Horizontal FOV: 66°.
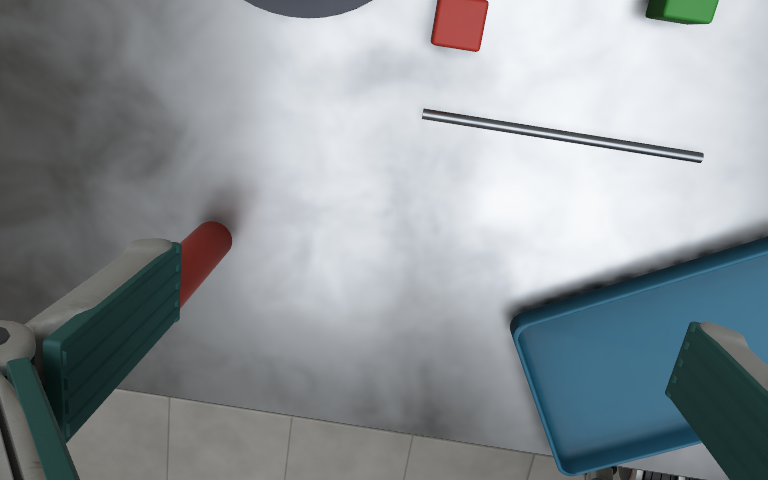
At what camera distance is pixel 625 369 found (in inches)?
15.00

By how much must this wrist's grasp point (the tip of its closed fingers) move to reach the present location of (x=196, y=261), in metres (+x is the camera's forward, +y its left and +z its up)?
(0.142, 0.113, 0.011)

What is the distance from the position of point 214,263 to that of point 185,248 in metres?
0.02

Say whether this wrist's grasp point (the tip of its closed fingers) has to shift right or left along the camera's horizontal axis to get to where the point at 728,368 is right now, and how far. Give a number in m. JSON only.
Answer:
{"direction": "right", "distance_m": 0.072}

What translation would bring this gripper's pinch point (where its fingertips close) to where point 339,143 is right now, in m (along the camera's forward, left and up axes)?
(0.173, 0.039, 0.079)

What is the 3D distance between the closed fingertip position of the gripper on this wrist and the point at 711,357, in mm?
75

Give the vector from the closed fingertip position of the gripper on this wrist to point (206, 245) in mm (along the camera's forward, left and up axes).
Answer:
(161, 113, 20)

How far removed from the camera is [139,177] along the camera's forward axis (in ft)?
1.17

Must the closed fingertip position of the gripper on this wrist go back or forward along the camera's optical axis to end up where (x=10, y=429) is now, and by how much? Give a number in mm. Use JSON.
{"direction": "back", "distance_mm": 82}

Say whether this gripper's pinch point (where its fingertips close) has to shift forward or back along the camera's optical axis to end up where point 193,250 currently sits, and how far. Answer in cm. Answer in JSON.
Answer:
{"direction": "forward", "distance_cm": 14.8}

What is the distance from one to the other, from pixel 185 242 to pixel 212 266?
2.0cm

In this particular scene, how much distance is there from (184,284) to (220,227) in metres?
0.07

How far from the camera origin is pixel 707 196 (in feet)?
1.13

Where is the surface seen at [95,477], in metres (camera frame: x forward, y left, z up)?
(1.520, 0.747, -0.615)

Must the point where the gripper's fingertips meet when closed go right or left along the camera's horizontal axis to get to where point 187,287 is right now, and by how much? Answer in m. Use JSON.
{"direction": "left", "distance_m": 0.112}

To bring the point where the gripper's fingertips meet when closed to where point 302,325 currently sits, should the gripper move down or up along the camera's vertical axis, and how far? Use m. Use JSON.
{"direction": "down", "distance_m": 0.033}

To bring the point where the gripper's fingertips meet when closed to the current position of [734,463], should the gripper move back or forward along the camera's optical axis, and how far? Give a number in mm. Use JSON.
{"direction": "back", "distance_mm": 33}

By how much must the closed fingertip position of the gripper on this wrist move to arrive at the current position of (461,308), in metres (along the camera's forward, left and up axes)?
(0.205, -0.037, -0.021)

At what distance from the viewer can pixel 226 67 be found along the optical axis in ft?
1.09

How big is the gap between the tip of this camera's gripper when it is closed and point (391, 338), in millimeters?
219
